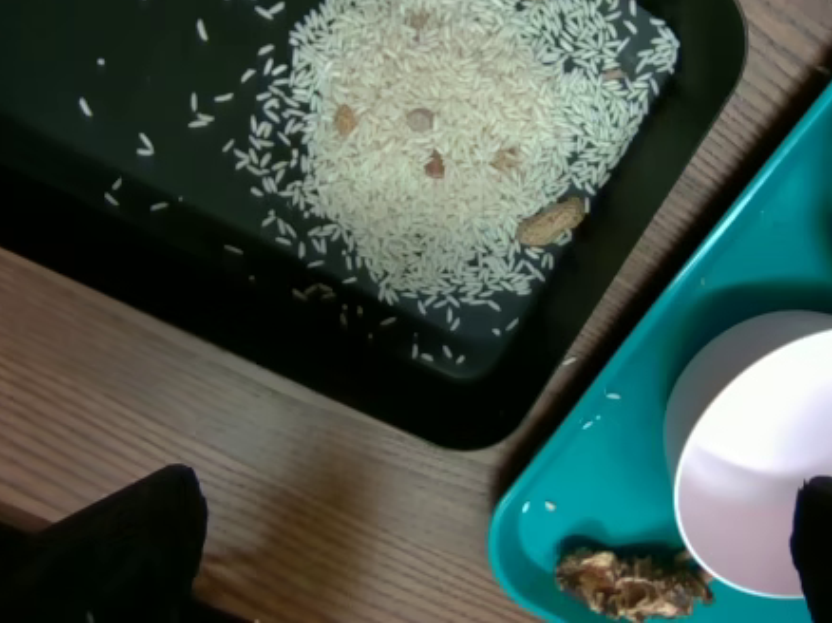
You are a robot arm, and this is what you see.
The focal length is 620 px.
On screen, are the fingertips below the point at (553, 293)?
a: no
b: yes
b
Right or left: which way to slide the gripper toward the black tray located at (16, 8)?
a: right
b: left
b
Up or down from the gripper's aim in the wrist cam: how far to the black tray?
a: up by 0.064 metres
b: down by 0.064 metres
a
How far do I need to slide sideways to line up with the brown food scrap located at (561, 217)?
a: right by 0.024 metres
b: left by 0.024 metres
a
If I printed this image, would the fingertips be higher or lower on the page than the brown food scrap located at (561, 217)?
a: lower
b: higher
a
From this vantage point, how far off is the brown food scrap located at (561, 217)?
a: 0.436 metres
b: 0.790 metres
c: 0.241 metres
c
